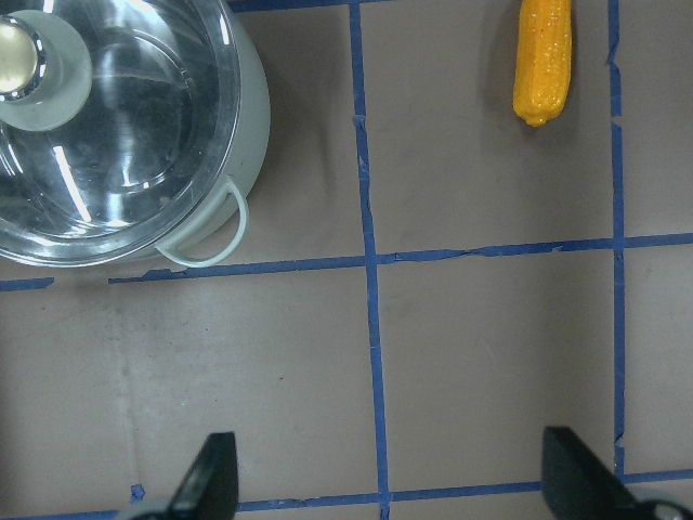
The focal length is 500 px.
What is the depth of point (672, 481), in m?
0.496
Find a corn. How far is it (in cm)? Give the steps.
Position in the image: (545, 46)
Opposite edges: (517, 60), (571, 64)
Span in the image = √((571 − 517)² + (64 − 60)²) = 54 px
Physical span ≈ 4.4 cm
Distance = focal length × physical span ÷ span in the image = 500 × 4.4 ÷ 54 = 40.7 cm
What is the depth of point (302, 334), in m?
0.480
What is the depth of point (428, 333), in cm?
48.1
